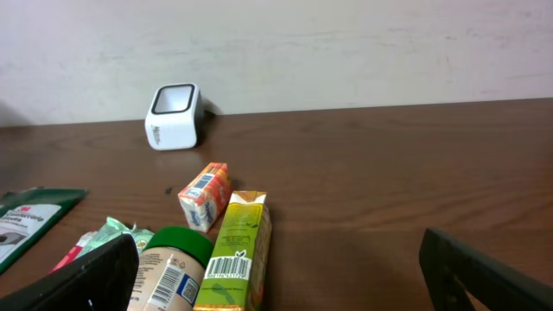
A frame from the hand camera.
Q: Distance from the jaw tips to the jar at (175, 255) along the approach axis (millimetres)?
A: 97 millimetres.
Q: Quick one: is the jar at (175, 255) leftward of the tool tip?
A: yes
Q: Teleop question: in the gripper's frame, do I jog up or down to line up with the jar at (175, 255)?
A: Down.
